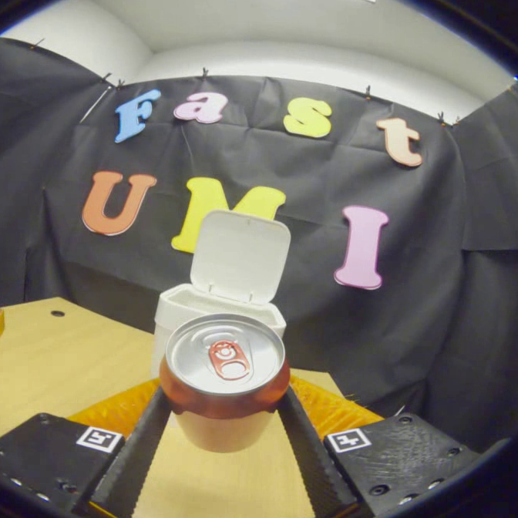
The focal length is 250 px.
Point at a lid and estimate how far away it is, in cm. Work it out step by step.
Position in the image: (243, 240)
Endpoints: (195, 246), (282, 267)
Apparent size = √((282 - 195)² + (267 - 246)²) = 89 px
Real size ≈ 18.7 cm
Distance from the camera = focal length × real size / apparent size = 250 × 18.7 / 89 = 52.5 cm
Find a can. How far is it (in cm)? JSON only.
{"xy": [223, 366], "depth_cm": 10.2}
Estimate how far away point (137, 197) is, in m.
0.850
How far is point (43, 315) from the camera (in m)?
0.674
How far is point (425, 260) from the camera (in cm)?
64.9
